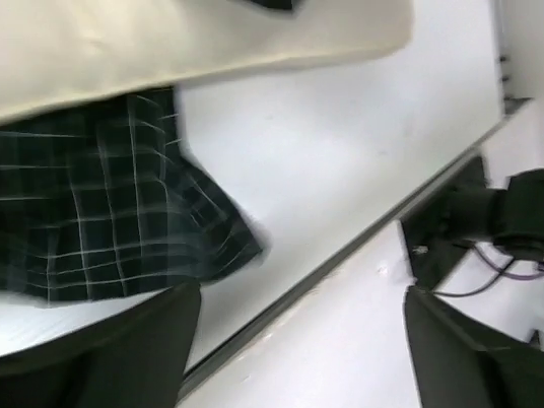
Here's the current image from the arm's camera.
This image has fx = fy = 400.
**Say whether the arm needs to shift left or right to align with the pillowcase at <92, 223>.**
Left

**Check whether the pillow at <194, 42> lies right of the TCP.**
No

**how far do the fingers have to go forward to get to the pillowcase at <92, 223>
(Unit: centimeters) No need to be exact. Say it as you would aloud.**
Seven centimetres

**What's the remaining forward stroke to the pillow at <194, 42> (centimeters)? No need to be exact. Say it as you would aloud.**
Seventeen centimetres

